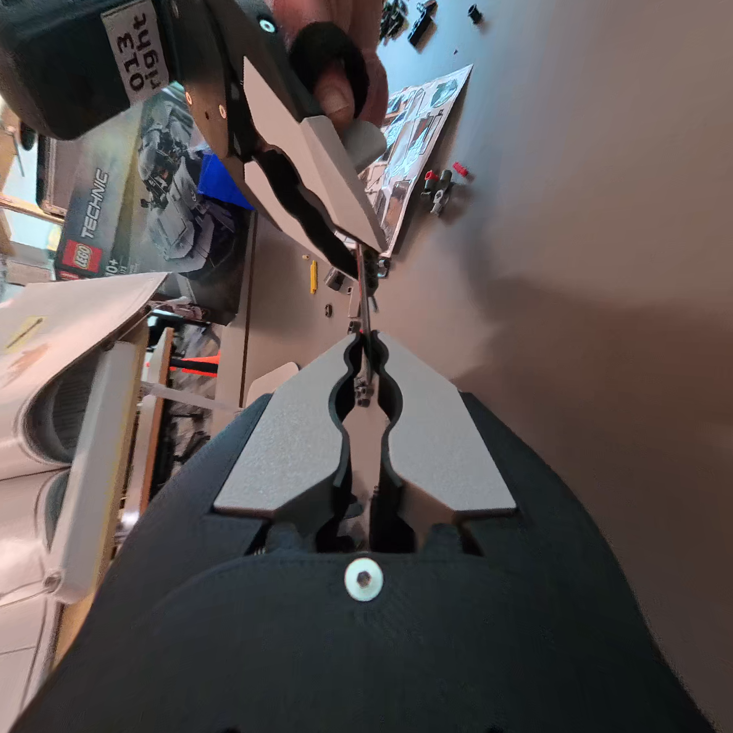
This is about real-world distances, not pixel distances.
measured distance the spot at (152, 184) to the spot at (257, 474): 67 centimetres
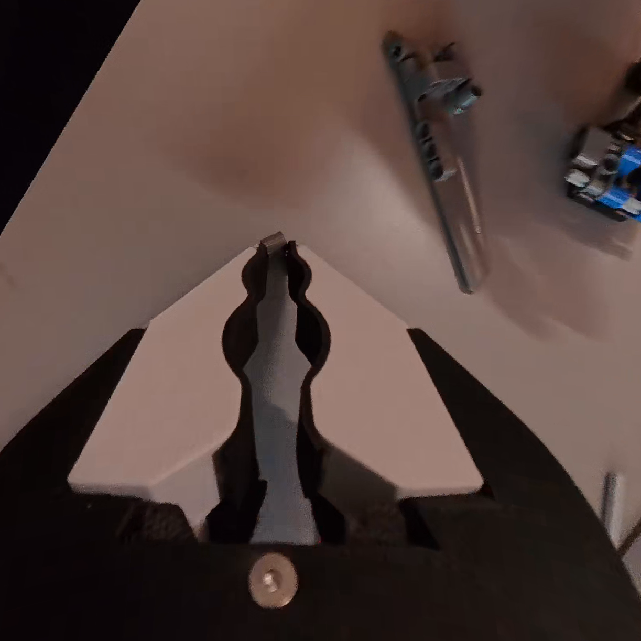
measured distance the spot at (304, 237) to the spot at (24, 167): 21 centimetres
